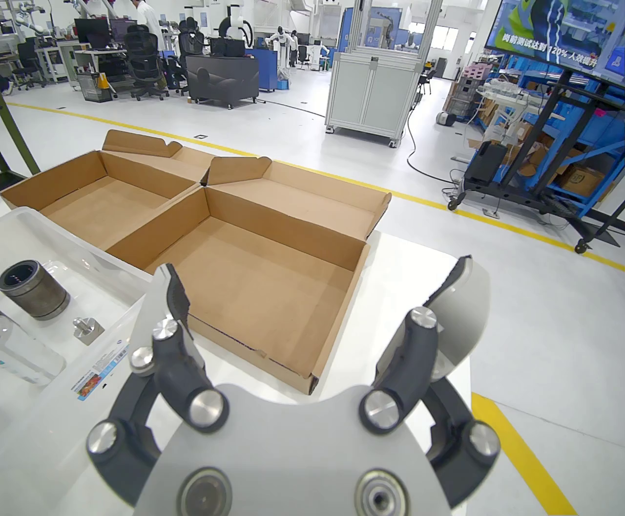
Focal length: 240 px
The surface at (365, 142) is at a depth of 2.92 m.
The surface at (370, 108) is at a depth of 2.62 m.
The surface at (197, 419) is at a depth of 0.05 m.
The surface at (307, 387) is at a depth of 0.24 m.
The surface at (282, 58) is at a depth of 5.28 m.
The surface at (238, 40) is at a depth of 3.53 m.
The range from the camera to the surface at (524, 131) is 1.82 m.
